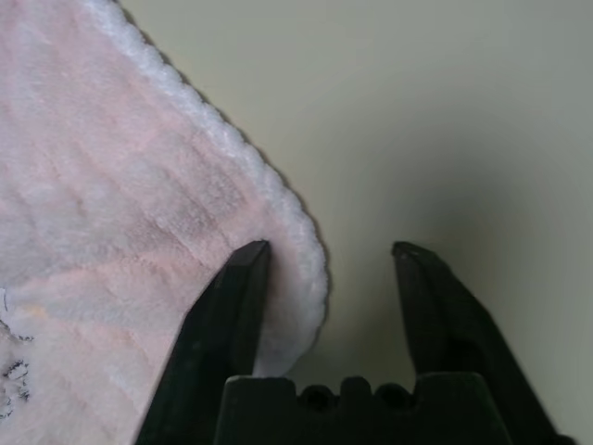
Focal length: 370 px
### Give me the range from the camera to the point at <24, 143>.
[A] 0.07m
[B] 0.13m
B

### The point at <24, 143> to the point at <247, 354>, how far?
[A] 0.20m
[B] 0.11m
B

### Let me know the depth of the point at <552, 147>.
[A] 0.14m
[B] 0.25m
A

